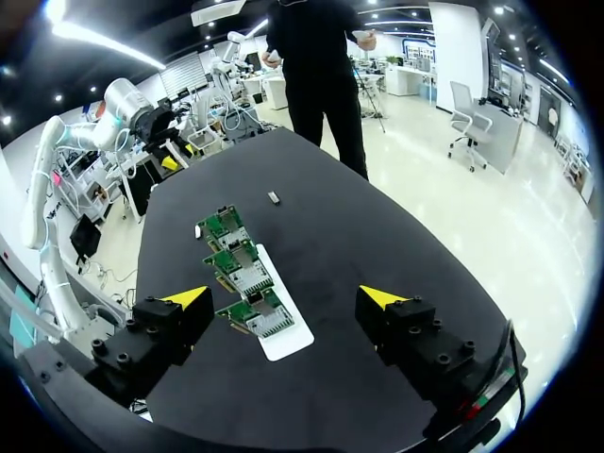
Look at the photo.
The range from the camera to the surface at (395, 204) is 41 centimeters.
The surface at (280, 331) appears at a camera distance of 28 centimeters.
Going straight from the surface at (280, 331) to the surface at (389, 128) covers 280 centimeters.
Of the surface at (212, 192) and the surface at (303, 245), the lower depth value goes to the surface at (303, 245).
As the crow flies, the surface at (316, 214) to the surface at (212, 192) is 36 centimeters.
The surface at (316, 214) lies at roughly 44 centimeters from the camera.
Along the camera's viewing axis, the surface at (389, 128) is 228 centimeters out.
